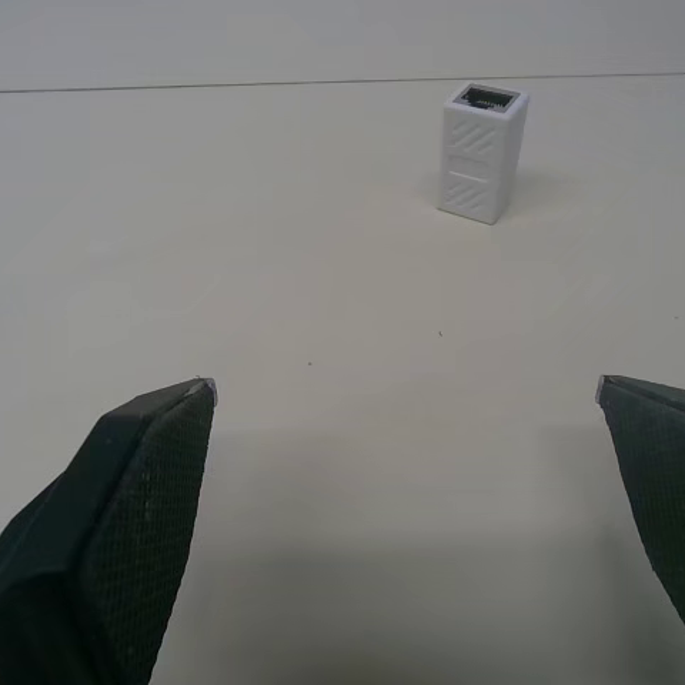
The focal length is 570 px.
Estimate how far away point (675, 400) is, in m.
0.078
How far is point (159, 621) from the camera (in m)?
0.073
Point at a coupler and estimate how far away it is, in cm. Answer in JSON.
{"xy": [481, 151], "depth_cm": 16.4}
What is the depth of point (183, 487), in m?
0.083
